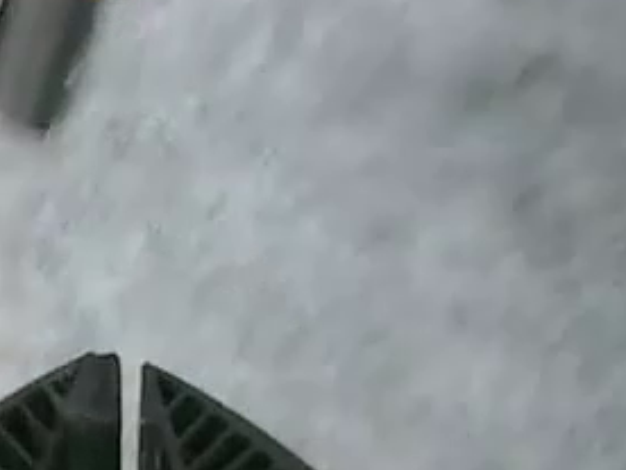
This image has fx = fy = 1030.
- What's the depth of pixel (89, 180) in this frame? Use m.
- 0.226 metres.
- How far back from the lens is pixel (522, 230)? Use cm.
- 22.9 centimetres.
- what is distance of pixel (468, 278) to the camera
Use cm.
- 22.9 centimetres.
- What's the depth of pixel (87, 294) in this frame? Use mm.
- 227 millimetres.
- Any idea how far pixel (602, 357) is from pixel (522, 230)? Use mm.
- 31 millimetres.
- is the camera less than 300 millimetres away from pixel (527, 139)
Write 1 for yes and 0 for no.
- 1
